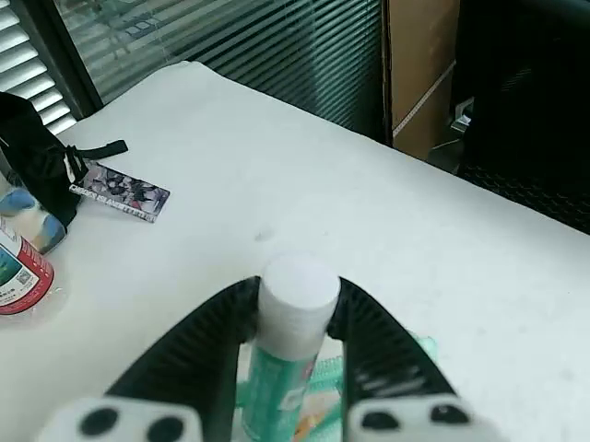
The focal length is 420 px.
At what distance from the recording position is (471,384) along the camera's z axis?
35.8 cm

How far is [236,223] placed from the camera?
48.9 centimetres

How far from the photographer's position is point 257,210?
49.9 centimetres

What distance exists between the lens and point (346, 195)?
50.4cm

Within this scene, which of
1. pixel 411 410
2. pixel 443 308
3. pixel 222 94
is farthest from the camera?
pixel 222 94

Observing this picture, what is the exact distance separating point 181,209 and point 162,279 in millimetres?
96

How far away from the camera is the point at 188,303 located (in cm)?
42.4

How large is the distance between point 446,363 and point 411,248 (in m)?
0.125

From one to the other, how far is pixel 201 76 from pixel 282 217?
0.333 m

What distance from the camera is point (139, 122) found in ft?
2.038

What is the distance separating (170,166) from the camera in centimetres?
55.5

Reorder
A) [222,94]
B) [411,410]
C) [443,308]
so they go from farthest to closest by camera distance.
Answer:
[222,94]
[443,308]
[411,410]

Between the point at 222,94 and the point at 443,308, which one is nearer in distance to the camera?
the point at 443,308

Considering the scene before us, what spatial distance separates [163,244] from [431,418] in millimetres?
432

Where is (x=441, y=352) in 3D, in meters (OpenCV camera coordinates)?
(0.136, 0.124, 0.377)

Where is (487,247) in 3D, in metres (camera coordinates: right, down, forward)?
(0.209, 0.035, 0.445)

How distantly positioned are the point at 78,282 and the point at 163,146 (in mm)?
218

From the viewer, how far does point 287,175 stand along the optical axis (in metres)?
0.531

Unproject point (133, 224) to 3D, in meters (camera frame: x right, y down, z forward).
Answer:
(-0.185, 0.011, 0.495)

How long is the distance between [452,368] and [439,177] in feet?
0.769

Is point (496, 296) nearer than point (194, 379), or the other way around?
point (194, 379)

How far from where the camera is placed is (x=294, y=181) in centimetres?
52.4

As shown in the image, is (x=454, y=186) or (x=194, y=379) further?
(x=454, y=186)
